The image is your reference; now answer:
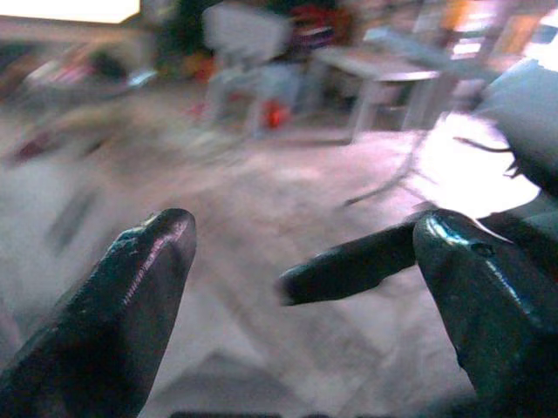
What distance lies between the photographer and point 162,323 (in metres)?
0.077

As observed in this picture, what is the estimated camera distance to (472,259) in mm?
72

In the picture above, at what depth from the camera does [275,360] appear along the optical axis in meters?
0.922

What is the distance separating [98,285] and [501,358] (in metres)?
0.076

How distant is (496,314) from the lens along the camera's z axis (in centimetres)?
6.7

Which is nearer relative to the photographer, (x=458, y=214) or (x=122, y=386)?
(x=122, y=386)

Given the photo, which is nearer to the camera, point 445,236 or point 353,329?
point 445,236

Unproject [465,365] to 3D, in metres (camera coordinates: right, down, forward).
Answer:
(0.040, 0.034, 0.077)

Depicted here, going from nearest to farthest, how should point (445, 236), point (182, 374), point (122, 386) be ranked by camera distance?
1. point (122, 386)
2. point (445, 236)
3. point (182, 374)

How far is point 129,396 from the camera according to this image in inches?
2.57

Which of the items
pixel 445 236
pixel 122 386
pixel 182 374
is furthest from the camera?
pixel 182 374

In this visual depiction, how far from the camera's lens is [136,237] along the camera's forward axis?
3.07 inches

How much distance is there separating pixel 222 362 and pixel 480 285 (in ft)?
3.033

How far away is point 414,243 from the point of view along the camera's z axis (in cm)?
10.5

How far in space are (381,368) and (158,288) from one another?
3.334 feet

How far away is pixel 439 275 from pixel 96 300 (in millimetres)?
74

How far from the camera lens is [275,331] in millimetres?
984

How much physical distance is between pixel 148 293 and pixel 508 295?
0.220ft

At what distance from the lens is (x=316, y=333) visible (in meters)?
1.003

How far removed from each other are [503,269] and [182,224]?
0.235ft

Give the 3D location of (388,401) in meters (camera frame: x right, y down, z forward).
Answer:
(0.271, 0.484, 0.891)

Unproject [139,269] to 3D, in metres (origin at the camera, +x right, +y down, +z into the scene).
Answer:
(-0.027, 0.011, 0.066)

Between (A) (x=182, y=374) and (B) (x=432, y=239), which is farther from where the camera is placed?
(A) (x=182, y=374)
